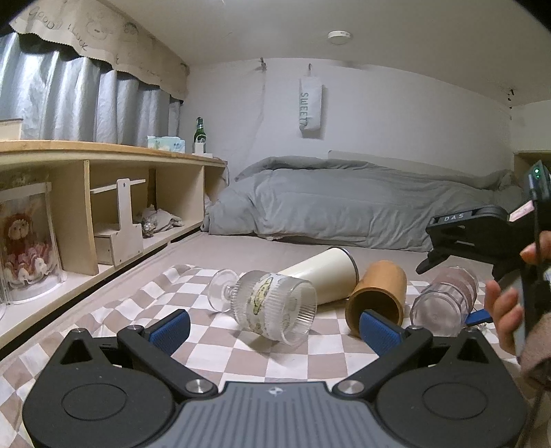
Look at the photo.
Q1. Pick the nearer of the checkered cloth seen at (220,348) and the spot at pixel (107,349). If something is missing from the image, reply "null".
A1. spot at pixel (107,349)

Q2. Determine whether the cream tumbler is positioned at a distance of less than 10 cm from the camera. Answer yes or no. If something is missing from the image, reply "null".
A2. No.

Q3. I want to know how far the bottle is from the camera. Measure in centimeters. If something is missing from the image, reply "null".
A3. 128.7

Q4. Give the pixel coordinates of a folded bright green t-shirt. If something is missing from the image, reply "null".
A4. null

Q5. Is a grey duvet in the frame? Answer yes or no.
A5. Yes.

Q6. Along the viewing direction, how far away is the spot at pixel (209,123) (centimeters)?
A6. 133.2

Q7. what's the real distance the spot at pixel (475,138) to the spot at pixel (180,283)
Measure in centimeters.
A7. 181.1

